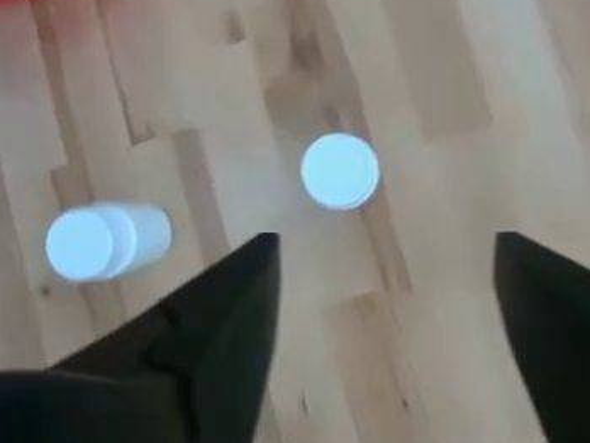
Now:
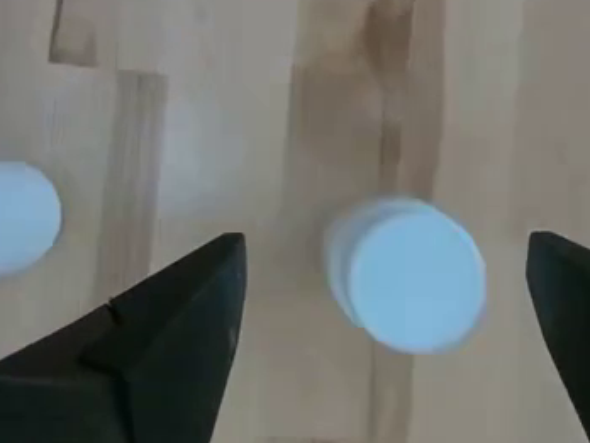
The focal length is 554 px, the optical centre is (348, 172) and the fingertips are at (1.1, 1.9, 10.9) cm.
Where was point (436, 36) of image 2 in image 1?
[335, 38]
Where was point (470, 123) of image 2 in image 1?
[379, 82]
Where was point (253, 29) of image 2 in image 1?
[231, 80]
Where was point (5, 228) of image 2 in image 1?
[145, 234]
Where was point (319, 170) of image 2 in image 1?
[298, 144]
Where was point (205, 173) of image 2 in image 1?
[238, 176]
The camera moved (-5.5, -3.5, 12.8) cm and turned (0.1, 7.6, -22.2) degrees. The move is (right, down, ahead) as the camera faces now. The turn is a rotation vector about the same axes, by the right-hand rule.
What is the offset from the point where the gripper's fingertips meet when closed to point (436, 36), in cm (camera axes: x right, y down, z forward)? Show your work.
Match in image 1: (335, 38)
Lens distortion: small
Without the rotation = (335, 38) rotated by (-0.1, -7.6, 22.2) degrees = (315, 29)
Parallax in x = 315 - 436 = -121 px
Pixels from centre = 315 - 348 = -33 px
Depth = (focal length * move right - pixels from centre * move ahead) / parallax = (554 * (-5.5) - (-33) * 12.8) / (-121) = (-3047 - (-422.4)) / (-121) = -2624.6 / (-121) = 21.7 cm
Right of the camera = (x - centre x) * depth / focal length = (436 - 348) * 21.7 / 554 = 3.4 cm
Down from the camera = (y - centre y) * depth / focal length = (36 - 172) * 21.7 / 554 = -5.3 cm
From the fingertips = (right, down, depth) - fingertips = (3.4, -5.3, 21.7) - (1.1, 1.9, 10.9) = (2.3, -7.2, 10.8) cm
Would closing now pinch that exact spot? no
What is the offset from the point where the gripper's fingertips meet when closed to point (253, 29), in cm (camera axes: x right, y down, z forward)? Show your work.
Match in image 1: (231, 80)
Lens distortion: small
Without the rotation = (231, 80) rotated by (-0.1, -7.6, 22.2) degrees = (199, 25)
Parallax in x = 199 - 253 = -54 px
Pixels from centre = 199 - 348 = -149 px
Depth = (focal length * move right - pixels from centre * move ahead) / parallax = (554 * (-5.5) - (-149) * 12.8) / (-54) = (-3047 - (-1907.2)) / (-54) = -1139.8 / (-54) = 21.1 cm
Right of the camera = (x - centre x) * depth / focal length = (253 - 348) * 21.1 / 554 = -3.6 cm
Down from the camera = (y - centre y) * depth / focal length = (29 - 172) * 21.1 / 554 = -5.4 cm
From the fingertips = (right, down, depth) - fingertips = (-3.6, -5.4, 21.1) - (1.1, 1.9, 10.9) = (-4.7, -7.3, 10.2) cm
Would closing now pinch that exact spot? no
